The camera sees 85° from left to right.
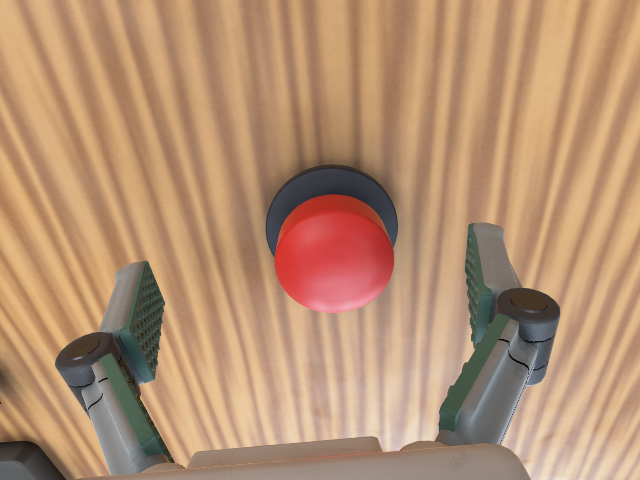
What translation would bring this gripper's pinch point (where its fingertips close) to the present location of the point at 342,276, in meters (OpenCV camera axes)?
(0.015, 0.004, -0.012)

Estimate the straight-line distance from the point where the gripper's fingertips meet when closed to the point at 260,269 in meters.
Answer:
0.056

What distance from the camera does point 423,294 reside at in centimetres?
21.4

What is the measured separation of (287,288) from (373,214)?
0.162 feet

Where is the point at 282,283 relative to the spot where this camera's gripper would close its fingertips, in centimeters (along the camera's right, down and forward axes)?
(-1.1, 0.8, -0.4)

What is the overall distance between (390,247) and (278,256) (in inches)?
1.85

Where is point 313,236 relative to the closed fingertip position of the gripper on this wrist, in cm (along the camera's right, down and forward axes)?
(0.3, -1.3, -1.9)

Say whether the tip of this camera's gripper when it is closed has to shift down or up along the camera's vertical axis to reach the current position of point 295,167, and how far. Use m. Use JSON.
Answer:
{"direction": "up", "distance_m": 0.048}

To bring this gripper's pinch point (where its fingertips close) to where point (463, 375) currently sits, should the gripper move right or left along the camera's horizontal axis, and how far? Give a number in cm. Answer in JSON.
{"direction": "right", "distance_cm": 3.9}

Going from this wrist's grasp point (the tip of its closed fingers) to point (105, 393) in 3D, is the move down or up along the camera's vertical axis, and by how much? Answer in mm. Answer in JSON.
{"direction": "down", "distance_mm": 29}

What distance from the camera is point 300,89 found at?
0.160m

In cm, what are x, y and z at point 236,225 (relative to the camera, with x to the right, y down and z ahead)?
(-4.6, -0.8, 19.1)

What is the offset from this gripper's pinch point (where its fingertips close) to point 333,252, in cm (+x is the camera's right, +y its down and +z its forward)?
(1.1, -0.6, -1.7)

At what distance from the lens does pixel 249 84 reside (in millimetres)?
159

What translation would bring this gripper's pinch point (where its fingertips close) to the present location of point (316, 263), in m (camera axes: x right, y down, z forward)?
(0.004, -0.002, -0.015)

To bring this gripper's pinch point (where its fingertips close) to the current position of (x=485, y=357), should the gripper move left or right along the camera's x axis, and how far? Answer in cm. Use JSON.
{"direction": "right", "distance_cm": 4.6}

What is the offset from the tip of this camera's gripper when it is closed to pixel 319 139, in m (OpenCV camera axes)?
(0.005, -0.060, 0.012)

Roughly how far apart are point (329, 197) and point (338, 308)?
1.95 inches

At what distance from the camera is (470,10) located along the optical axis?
0.146 meters

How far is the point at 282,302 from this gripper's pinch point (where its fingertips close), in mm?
67
